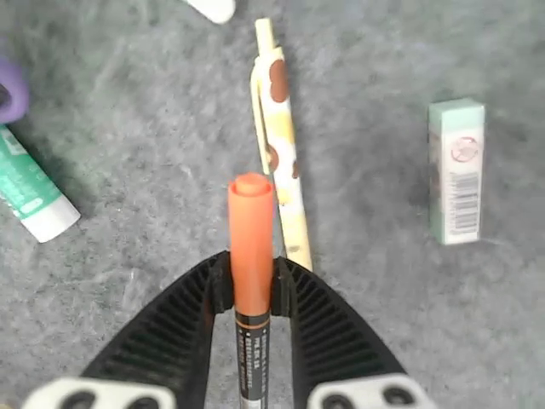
> What's the real length of the mint green eraser, longest dimension, in cm?
Physically, the mint green eraser is about 6.2 cm in length.
> Which is closer to where the photo was taken from, the mint green eraser or the orange marker?
From the camera's viewpoint, the closer of the mint green eraser and the orange marker is the orange marker.
> Give the 3D distance separating the mint green eraser at (456, 169) and the orange marker at (249, 221). Report lengths in cm.
The Euclidean distance from the mint green eraser to the orange marker measures 9.4 cm.
